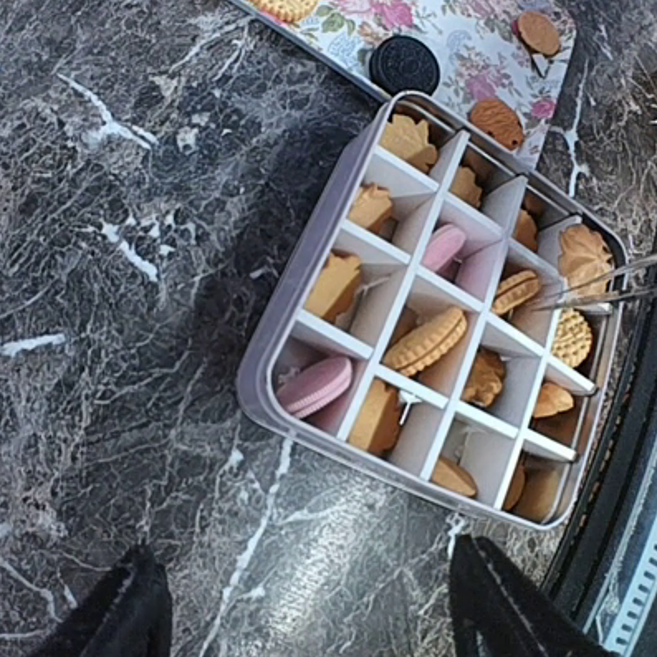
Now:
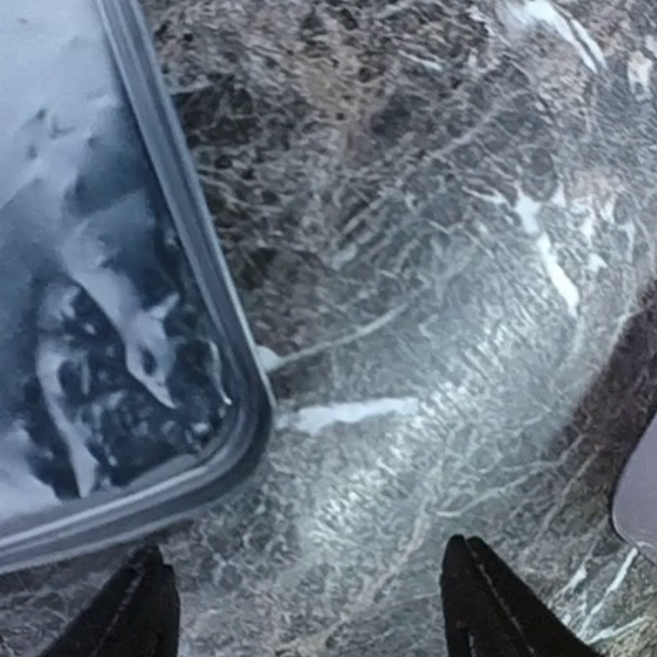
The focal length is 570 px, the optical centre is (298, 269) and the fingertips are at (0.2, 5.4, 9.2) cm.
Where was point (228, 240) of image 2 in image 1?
out of view
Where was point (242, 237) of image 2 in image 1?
out of view
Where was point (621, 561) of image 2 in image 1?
[273, 448]
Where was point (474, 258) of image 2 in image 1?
[81, 260]
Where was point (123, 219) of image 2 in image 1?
out of view
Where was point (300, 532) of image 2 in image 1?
[16, 413]
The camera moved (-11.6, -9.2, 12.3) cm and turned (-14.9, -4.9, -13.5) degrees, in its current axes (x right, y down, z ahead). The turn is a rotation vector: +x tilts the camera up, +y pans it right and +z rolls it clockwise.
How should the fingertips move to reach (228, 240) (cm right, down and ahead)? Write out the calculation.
Same point in image 1: out of view, so can't triangulate
Depth: about 12.1 cm
Right of the camera = (x - centre x) * depth / focal length = (228 - 298) * 12.1 / 570 = -1.5 cm
Down from the camera = (y - centre y) * depth / focal length = (240 - 269) * 12.1 / 570 = -0.6 cm
From the fingertips = (right, down, depth) - fingertips = (-1.5, -0.6, 12.1) - (0.2, 5.4, 9.2) = (-1.7, -6.0, 2.9) cm
Would the fingertips close on that exact spot? no
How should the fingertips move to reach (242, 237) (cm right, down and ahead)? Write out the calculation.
Same point in image 1: out of view, so can't triangulate
Depth: about 12.2 cm
Right of the camera = (x - centre x) * depth / focal length = (242 - 298) * 12.2 / 570 = -1.2 cm
Down from the camera = (y - centre y) * depth / focal length = (237 - 269) * 12.2 / 570 = -0.7 cm
From the fingertips = (right, down, depth) - fingertips = (-1.2, -0.7, 12.2) - (0.2, 5.4, 9.2) = (-1.4, -6.1, 3.0) cm
Would the fingertips close on that exact spot? no
